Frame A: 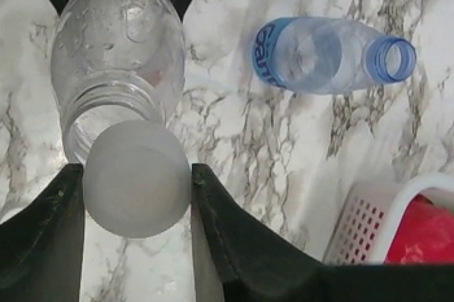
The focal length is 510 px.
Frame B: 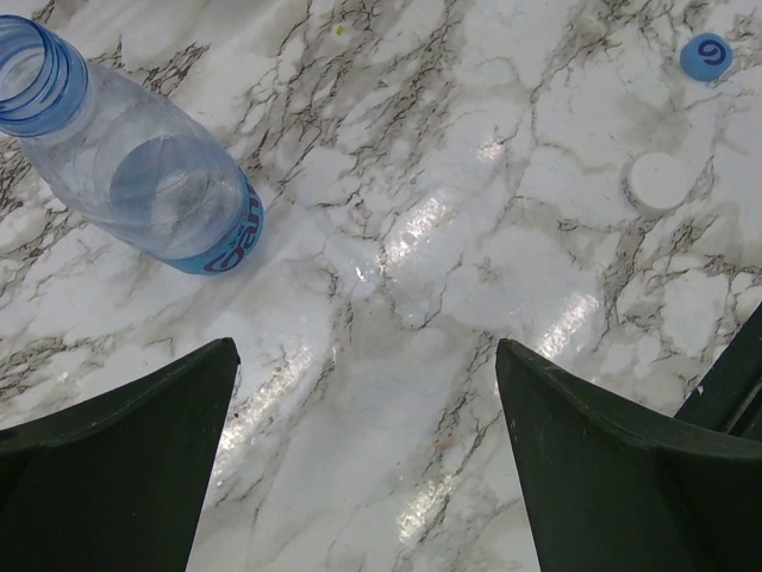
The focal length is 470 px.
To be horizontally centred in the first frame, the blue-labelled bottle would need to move left.
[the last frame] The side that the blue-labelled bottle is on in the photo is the left.
